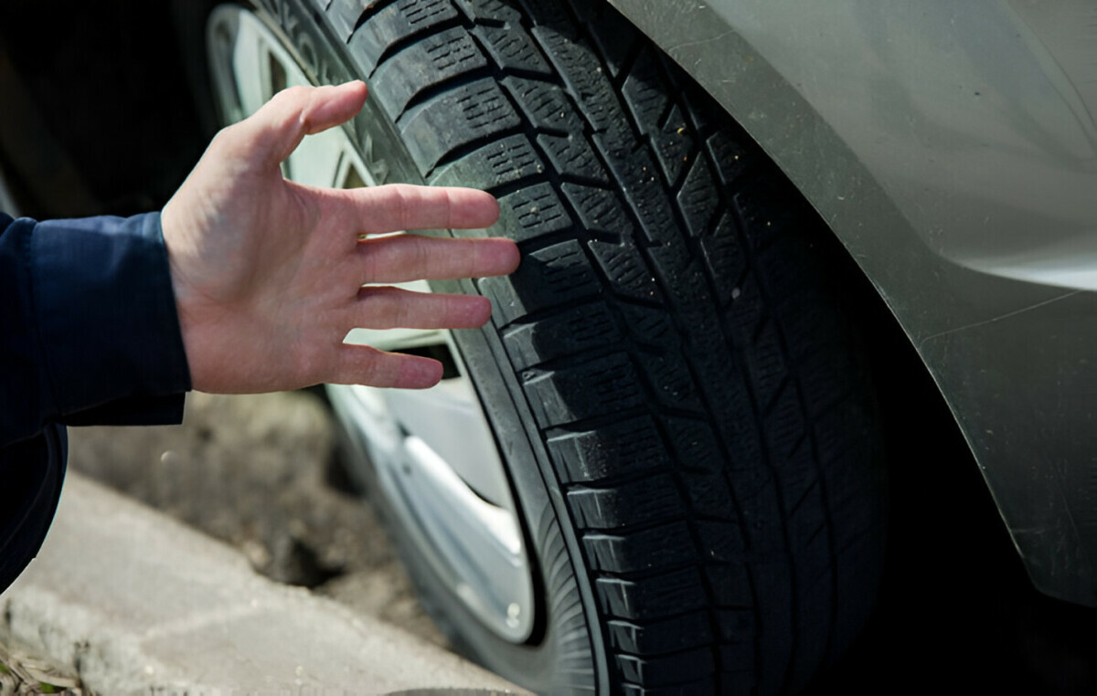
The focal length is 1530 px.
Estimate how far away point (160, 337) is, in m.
0.789
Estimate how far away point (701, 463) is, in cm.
82.0
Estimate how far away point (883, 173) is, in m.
0.736
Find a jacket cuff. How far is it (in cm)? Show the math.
Location: (108, 320)
Endpoints: (88, 219), (130, 421)
Apparent span = √((130 − 88)² + (421 − 219)²) = 206 px
Actual span ≈ 10.5 cm
Depth = focal length × actual span ÷ apparent span = 1530 × 10.5 ÷ 206 = 78.0 cm
